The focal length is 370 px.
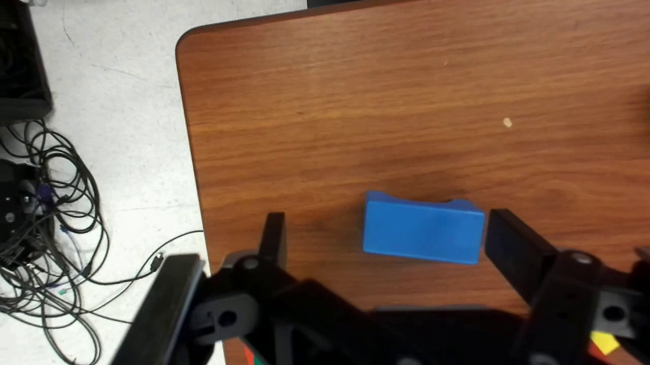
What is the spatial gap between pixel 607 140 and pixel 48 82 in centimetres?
129.0

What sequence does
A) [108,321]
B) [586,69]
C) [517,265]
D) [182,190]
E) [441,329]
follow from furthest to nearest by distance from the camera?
[108,321], [182,190], [586,69], [517,265], [441,329]

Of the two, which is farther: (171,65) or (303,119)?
(171,65)

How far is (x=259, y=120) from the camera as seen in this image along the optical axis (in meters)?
0.24

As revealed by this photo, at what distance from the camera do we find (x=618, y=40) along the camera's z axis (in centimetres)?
21.0

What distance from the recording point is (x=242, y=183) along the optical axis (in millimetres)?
251

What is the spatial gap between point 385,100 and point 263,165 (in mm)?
89

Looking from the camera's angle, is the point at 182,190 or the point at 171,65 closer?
the point at 171,65

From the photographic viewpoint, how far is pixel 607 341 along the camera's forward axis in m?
0.21

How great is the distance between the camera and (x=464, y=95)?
22.5 centimetres

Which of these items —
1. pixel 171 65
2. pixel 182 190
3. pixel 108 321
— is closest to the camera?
pixel 171 65

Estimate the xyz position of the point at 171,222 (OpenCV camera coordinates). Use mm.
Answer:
(-452, 116, 1101)

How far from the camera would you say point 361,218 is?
0.24 m

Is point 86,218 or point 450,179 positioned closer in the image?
point 450,179

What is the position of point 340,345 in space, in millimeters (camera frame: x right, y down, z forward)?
(3, 33, 75)

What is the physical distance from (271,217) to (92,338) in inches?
53.88

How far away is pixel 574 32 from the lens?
0.695ft

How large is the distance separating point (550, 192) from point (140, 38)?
1.07m

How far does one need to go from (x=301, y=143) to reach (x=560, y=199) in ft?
0.54

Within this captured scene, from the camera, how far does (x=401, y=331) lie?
0.08 metres

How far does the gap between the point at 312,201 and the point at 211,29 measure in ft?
0.42

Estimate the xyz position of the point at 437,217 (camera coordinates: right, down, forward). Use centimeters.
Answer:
(5.7, 1.7, 18.9)

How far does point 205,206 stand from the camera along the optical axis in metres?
0.26
